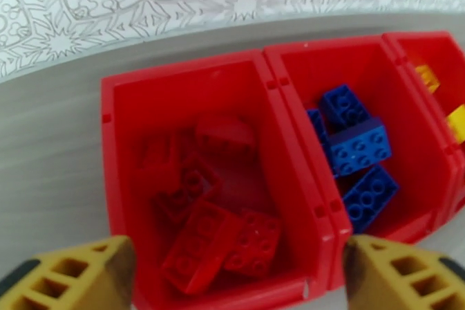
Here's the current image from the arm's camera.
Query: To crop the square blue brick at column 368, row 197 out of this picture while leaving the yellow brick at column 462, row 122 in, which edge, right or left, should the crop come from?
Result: left
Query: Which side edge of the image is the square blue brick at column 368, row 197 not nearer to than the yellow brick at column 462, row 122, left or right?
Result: right
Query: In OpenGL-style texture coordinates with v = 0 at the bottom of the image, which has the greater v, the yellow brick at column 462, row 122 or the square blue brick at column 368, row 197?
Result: the yellow brick
